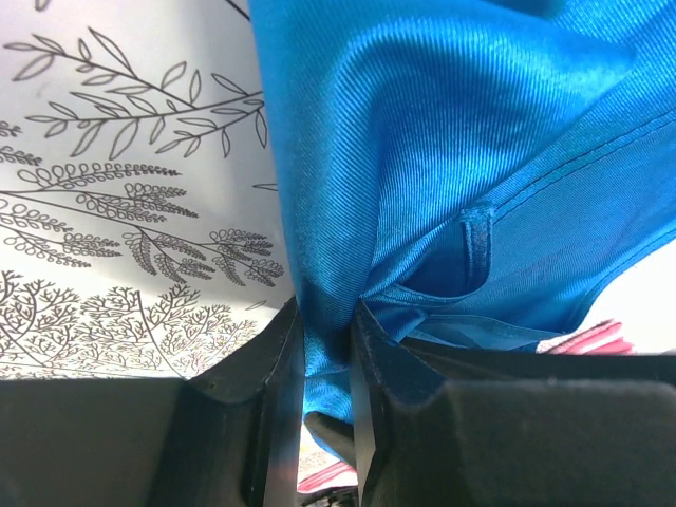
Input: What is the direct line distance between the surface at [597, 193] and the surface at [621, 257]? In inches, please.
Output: 3.3 in
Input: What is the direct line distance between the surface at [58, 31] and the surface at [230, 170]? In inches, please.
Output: 1.6 in
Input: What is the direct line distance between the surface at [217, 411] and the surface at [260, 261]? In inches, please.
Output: 3.3 in
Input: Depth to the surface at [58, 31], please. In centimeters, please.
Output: 6.3 cm
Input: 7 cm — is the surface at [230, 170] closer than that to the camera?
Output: no
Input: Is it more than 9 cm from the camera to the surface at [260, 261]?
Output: yes
